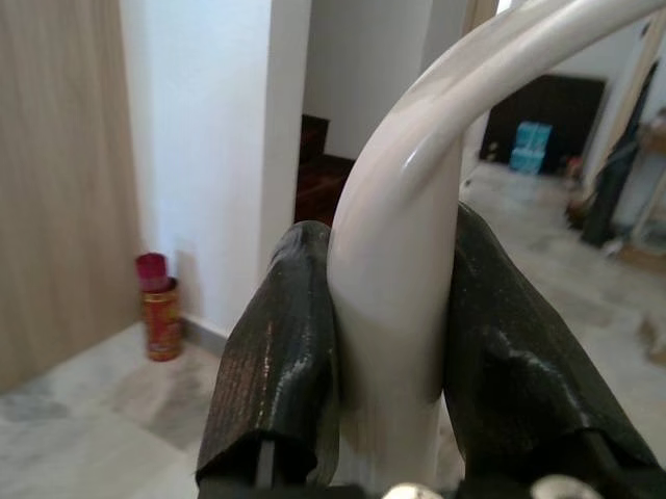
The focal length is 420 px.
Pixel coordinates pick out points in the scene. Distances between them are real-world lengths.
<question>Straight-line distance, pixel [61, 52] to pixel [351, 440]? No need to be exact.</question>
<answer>110 cm</answer>
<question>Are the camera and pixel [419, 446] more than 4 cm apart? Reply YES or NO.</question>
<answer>YES</answer>
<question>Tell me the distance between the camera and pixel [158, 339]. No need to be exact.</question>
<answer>111 cm</answer>
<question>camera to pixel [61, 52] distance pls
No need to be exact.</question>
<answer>90 cm</answer>
